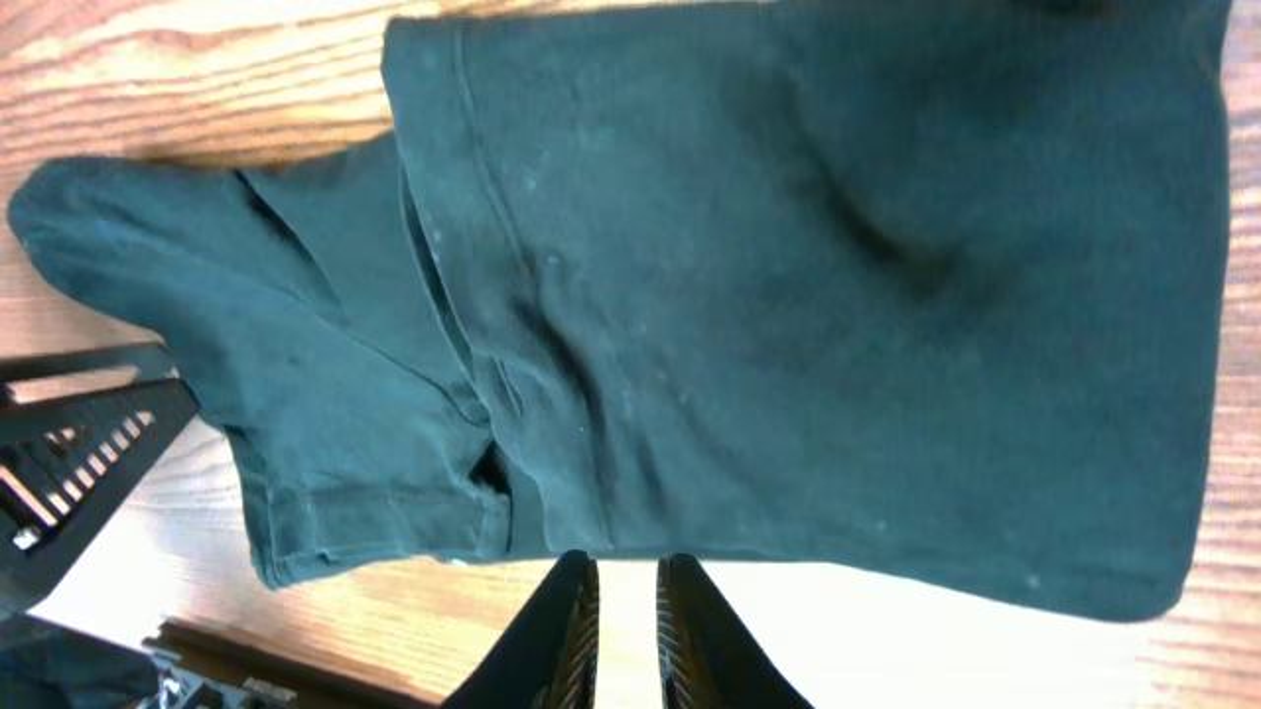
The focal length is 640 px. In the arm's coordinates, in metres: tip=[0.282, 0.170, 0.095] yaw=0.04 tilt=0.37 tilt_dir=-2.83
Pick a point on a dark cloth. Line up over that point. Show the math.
Dark cloth: pixel (745, 292)
Where the gripper would land: (739, 337)
Error right in the picture: about 0.000 m
Error up in the picture: about 0.011 m
Picture right, in the arm's axes = (cos(yaw), sin(yaw)) = (cos(0.04), sin(0.04)) = (0.999, 0.040)
Picture up, in the arm's axes = (-sin(yaw), cos(yaw)) = (-0.040, 0.999)
Move = error right * picture right + error up * picture up = 0.000 * (0.999, 0.040) + 0.011 * (-0.040, 0.999) = (0.000, 0.011) m
Target = tip + move = (0.282, 0.170) + (0.000, 0.011) = (0.282, 0.181) m
Distance to move = sqrt(0.000^2 + 0.011^2) = 0.011 m
Already lined up (within 0.02 m)? 0.011 < 0.02, so yes
